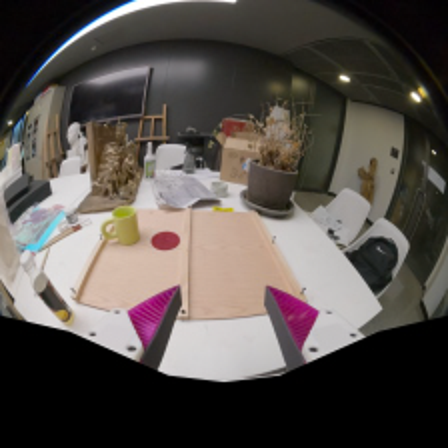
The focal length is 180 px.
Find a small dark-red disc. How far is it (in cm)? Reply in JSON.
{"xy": [167, 241], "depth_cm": 51.2}
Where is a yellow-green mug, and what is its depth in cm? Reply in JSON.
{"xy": [123, 227], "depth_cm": 43.1}
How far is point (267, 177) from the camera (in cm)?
67.5
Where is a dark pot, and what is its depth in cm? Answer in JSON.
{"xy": [271, 189], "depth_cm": 69.7}
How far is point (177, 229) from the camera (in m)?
0.575
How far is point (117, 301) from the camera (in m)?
0.305
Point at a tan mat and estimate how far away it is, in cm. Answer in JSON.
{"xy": [191, 261], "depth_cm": 45.9}
